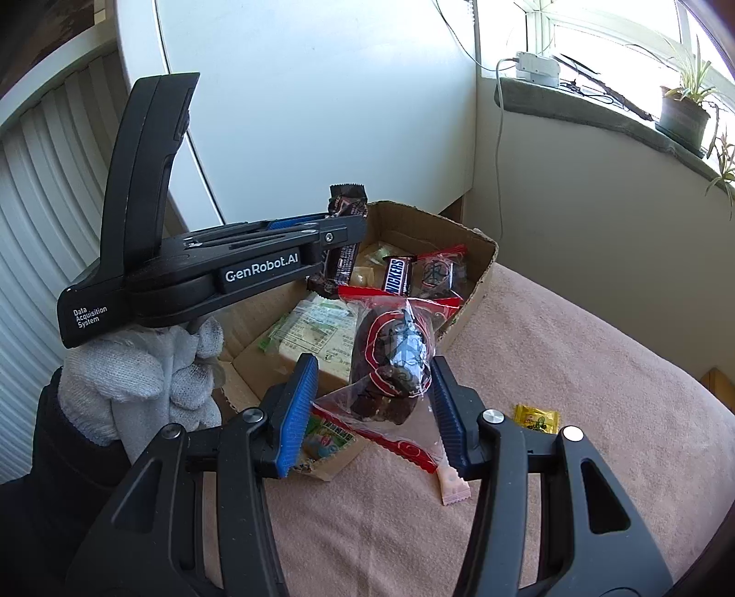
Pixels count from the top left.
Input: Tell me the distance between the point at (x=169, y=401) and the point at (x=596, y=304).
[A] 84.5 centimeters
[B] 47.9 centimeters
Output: [A]
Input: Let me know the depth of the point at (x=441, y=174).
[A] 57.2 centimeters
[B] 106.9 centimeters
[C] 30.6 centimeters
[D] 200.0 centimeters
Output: [A]
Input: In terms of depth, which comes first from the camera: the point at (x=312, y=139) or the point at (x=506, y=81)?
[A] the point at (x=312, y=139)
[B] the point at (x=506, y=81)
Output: [A]
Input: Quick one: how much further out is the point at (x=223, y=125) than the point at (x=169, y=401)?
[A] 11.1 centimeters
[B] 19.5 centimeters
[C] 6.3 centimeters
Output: [A]
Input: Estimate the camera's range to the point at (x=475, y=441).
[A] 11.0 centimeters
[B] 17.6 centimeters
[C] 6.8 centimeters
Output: [C]
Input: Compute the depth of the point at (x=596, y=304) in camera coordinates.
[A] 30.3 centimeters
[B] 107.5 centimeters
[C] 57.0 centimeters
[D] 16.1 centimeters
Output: [C]
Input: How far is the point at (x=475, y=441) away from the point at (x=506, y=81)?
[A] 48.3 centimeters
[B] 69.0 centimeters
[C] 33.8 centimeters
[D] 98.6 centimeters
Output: [B]
